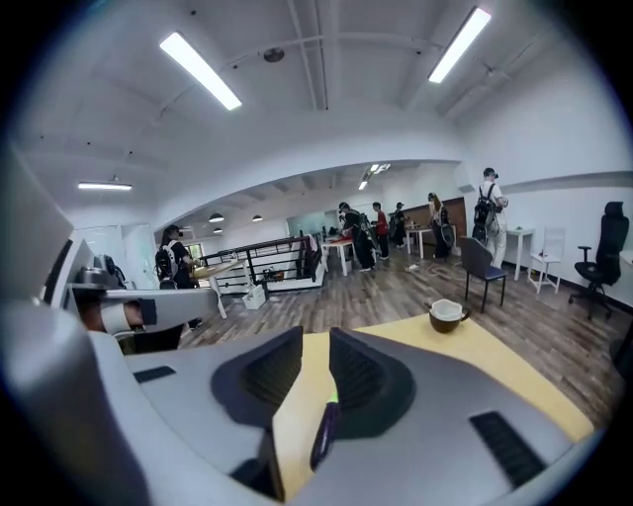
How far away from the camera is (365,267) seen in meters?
3.48

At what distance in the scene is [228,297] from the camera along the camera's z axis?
10.537ft

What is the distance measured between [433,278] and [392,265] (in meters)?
1.25

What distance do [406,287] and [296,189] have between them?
518.0 cm

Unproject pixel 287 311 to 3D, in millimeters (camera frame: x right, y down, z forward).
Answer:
(-490, 881, 2188)

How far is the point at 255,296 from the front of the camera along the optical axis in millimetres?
2446

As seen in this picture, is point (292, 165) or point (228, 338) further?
point (292, 165)

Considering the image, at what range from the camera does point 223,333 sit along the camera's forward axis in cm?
178.3

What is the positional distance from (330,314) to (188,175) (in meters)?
4.46

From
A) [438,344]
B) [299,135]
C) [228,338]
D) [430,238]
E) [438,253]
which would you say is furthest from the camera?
[430,238]

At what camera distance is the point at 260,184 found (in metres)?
2.70

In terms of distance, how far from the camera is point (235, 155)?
2584 millimetres

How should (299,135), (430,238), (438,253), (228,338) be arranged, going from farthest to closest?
1. (430,238)
2. (438,253)
3. (299,135)
4. (228,338)

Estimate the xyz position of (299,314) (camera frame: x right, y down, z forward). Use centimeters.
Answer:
(-28.5, 86.0, 203.7)

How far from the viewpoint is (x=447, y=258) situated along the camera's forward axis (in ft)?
10.22

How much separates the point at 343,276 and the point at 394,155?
8.975 feet

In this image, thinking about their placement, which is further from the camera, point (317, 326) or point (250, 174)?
point (250, 174)

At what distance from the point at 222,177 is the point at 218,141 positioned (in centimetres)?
90.7

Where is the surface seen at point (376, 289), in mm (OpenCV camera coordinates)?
(974, 583, 2409)

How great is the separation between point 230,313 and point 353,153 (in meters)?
3.73

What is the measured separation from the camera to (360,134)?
235.3cm

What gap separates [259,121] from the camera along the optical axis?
7.815 ft

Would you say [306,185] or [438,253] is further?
[306,185]
